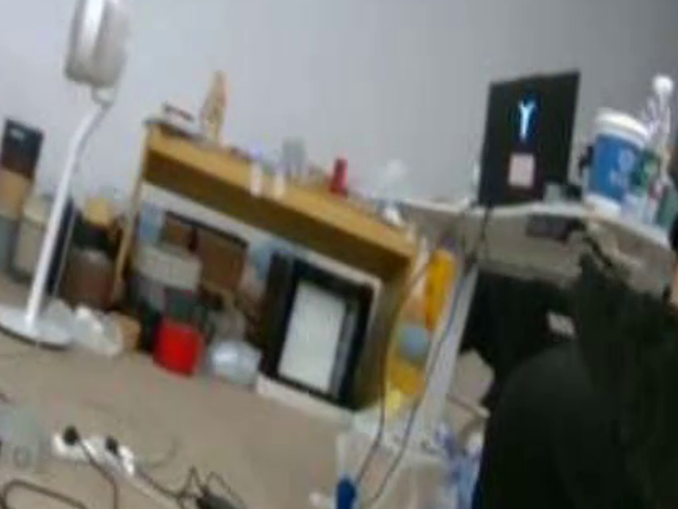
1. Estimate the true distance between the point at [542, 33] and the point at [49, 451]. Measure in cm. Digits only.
408.9
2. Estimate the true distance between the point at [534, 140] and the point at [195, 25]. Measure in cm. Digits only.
290.7
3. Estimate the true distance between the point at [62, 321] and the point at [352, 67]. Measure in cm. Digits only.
238.7
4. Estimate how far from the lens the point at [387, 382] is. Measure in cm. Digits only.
390.5
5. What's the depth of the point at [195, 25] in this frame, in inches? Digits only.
176.7
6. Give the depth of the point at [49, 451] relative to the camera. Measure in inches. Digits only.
71.5
